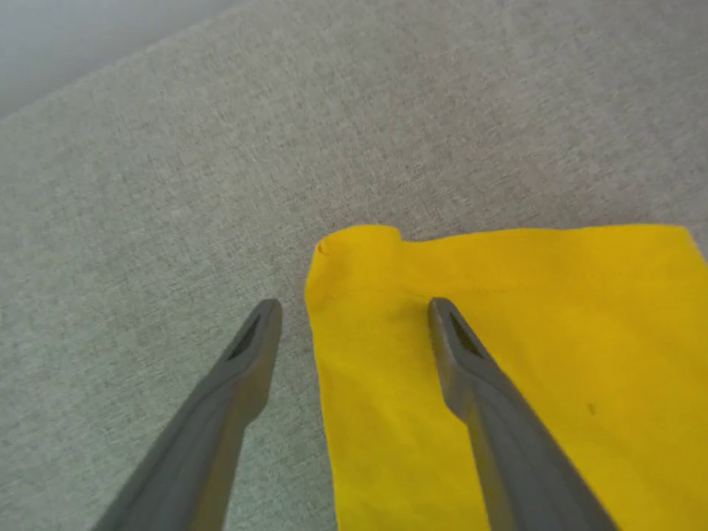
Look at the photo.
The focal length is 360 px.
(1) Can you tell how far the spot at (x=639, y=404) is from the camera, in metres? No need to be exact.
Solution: Around 0.11 metres.
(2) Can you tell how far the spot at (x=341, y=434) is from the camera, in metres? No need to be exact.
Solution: Around 0.12 metres.
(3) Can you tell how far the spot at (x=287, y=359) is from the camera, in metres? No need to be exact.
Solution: Around 0.12 metres.
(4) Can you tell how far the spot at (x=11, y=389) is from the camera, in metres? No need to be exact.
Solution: Around 0.12 metres.
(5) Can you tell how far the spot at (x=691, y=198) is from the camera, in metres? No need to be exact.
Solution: Around 0.13 metres.
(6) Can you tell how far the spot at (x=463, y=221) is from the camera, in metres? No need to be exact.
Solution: Around 0.13 metres.
